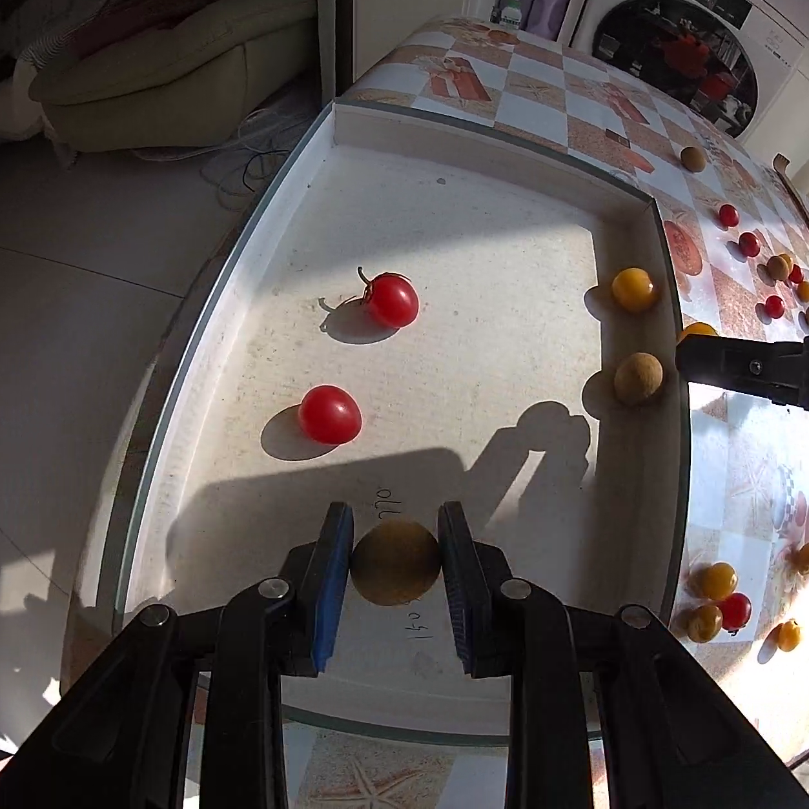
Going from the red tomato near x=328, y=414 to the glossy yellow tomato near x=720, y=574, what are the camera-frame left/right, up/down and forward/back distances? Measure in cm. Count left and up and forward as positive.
(-19.3, -8.4, 0.2)
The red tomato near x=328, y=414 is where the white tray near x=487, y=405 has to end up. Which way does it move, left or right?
left
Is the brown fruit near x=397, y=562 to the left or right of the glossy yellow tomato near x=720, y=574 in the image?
left
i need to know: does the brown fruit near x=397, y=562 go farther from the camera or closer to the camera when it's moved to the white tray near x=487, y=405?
farther
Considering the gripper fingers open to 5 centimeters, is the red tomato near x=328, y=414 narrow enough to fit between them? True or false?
True
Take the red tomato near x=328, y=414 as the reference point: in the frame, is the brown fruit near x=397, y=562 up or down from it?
down
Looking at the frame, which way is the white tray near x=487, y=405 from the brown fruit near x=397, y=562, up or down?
up
